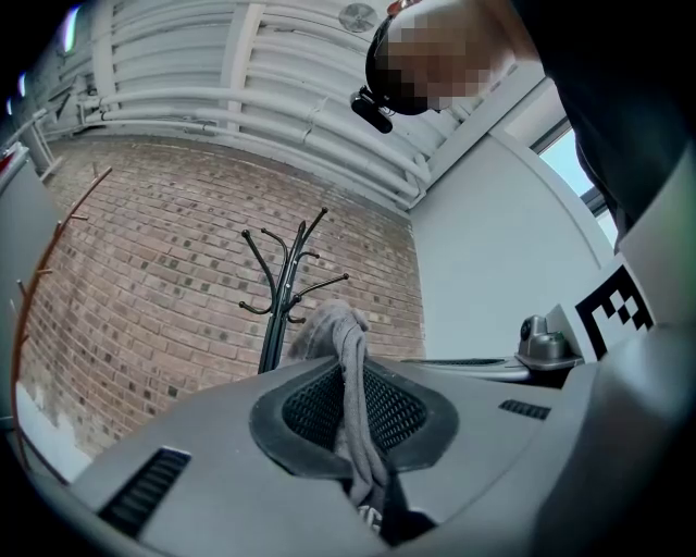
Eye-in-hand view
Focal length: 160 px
**Question:** Camera-to-spot at pixel (x=430, y=250) range? Answer in inches. Reply in plain English.
**Answer:** The spot at pixel (x=430, y=250) sits about 50.1 in away.

**Question:** How much distance separates the camera from the spot at pixel (x=251, y=155)? Answer in inches. Reply in plain English.
**Answer:** 40.6 in, roughly.

**Question:** In three-dimensional space, how far apart are the spot at pixel (x=251, y=155) and the spot at pixel (x=330, y=255)? Answer in inches. Reply in plain English.
**Answer:** approx 42.8 in

**Question:** the depth at the spot at pixel (x=330, y=255)? Answer in inches. Reply in plain English.
**Answer:** It's about 38.3 in away.

**Question:** Can you estimate how far the spot at pixel (x=225, y=157) is from the spot at pixel (x=358, y=307)? Answer in inches. Reply in plain English.
**Answer:** ~58.1 in

**Question:** Camera-wise, the spot at pixel (x=225, y=157) or the spot at pixel (x=214, y=256), which is closer? Reply in plain English.
**Answer:** The spot at pixel (x=214, y=256) is closest.

